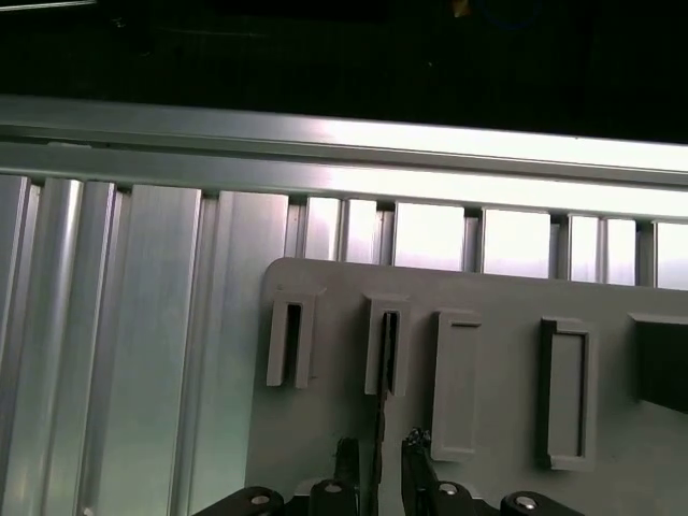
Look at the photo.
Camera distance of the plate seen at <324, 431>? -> 17.9 cm.
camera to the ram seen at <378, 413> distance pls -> 16.8 cm.
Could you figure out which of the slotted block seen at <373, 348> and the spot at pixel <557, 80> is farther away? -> The spot at pixel <557, 80>.
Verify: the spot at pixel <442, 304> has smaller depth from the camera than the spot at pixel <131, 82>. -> Yes.
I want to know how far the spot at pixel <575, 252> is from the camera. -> 19.2 cm.
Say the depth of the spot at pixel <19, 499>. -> 17.9 cm.
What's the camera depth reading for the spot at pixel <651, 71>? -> 98.6 cm.
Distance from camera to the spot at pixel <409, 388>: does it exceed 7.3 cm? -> Yes.
